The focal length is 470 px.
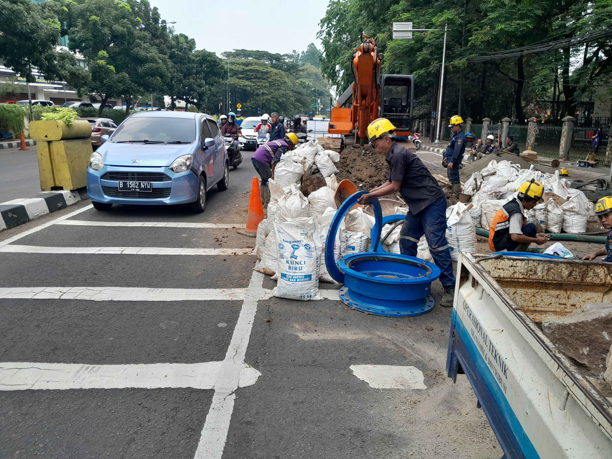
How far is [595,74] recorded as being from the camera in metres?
24.6

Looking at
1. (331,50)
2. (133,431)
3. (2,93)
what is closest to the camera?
(133,431)

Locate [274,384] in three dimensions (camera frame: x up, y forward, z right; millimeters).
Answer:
(-1095, 3352, -222)

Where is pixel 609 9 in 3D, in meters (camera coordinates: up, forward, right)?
(7.98, 17.22, 11.01)

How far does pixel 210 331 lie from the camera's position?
4.14 m

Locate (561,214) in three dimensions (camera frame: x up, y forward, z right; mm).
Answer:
(239, 7766, 4186)

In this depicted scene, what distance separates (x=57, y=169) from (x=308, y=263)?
6.72 m

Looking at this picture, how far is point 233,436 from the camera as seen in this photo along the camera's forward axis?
2795 millimetres

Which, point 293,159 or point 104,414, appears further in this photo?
point 293,159

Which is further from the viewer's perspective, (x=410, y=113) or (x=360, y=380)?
(x=410, y=113)

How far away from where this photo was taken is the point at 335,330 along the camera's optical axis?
167 inches

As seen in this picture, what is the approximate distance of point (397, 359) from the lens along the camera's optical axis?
3.75m

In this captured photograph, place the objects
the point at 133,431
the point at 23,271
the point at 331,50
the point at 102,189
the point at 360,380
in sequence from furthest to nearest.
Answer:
1. the point at 331,50
2. the point at 102,189
3. the point at 23,271
4. the point at 360,380
5. the point at 133,431

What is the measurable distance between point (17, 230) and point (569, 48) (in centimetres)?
2546

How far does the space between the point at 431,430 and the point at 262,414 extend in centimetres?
105

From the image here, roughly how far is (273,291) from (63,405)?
240 cm

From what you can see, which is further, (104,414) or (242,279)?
(242,279)

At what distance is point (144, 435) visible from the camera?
279 cm

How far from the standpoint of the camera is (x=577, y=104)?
28.6m

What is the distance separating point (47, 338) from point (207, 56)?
2171 inches

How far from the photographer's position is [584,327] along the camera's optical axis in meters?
2.17

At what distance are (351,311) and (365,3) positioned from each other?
3524 cm

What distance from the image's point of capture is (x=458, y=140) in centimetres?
980
